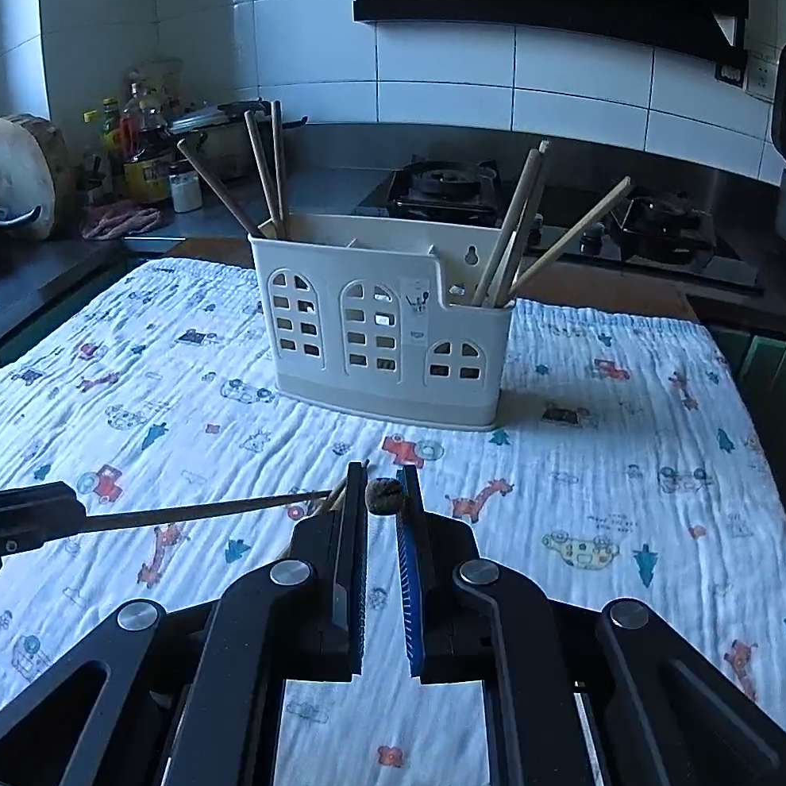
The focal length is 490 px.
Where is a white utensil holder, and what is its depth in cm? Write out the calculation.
Pixel: (374, 327)
Endpoints: (263, 307), (508, 331)
Size in pixels = sqrt((508 - 263)^2 + (331 - 307)^2) = 246 px
Physical size ≈ 18.7 cm
Depth = focal length * physical size / size in pixels = 490 * 18.7 / 246 = 37.2 cm
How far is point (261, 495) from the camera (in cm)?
32.4
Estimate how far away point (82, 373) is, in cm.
45.5
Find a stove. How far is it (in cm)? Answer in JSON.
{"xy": [660, 233], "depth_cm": 78.3}
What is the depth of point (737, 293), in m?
0.627
